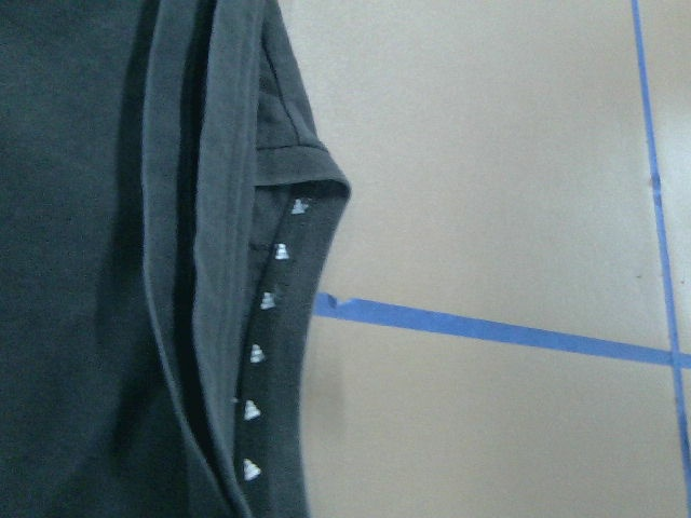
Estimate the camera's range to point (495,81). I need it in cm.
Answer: Approximately 29.6 cm.
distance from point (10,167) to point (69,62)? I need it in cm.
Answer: Approximately 4.4 cm.
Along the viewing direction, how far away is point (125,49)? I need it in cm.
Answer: Approximately 18.1 cm.
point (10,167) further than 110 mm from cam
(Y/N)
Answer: Y.
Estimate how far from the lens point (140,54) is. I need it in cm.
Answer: Approximately 18.3 cm.
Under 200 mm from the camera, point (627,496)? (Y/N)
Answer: N.
